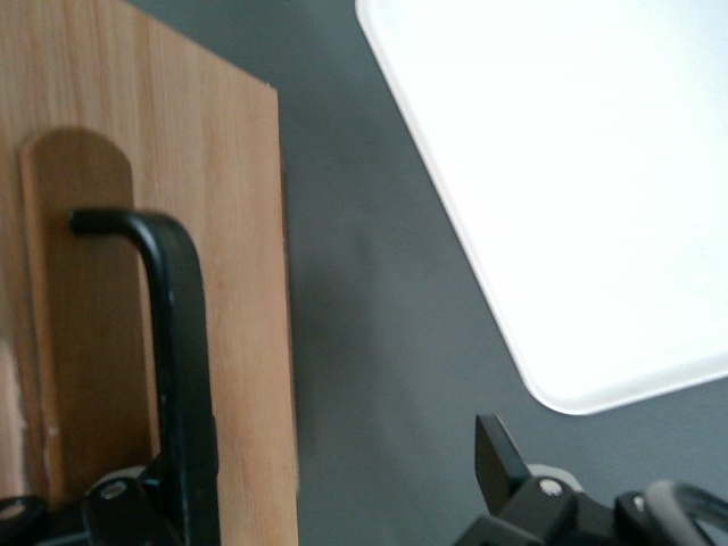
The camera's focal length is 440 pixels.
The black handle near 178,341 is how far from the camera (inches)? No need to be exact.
About 4 in.

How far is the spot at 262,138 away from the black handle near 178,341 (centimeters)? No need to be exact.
Just about 13 cm.

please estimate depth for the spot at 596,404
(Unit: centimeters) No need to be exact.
33 cm, roughly.

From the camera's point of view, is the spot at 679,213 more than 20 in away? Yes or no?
no

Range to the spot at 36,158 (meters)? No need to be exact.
That's 0.11 m.

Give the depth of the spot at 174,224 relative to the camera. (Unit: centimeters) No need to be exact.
11 cm, roughly.

